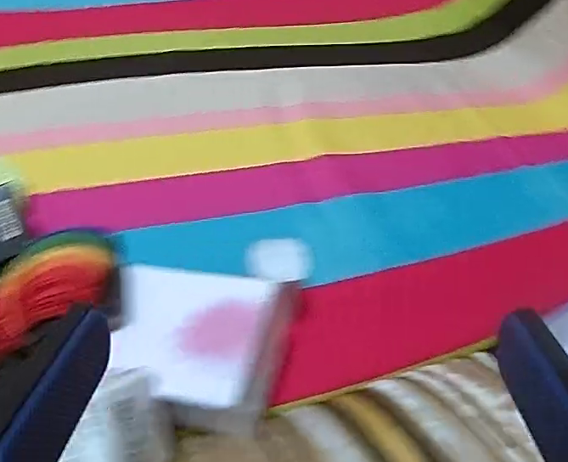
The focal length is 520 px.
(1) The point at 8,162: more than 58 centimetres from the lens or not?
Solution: Nope.
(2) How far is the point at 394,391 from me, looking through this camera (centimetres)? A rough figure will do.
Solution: Approx. 23 centimetres.
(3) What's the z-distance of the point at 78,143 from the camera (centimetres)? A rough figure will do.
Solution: Approx. 35 centimetres.
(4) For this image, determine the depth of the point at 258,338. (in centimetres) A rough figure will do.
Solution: Approx. 22 centimetres.
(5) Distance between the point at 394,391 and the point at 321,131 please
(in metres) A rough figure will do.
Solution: Approx. 0.23 metres.
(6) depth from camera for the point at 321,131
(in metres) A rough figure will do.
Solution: Approx. 0.40 metres.
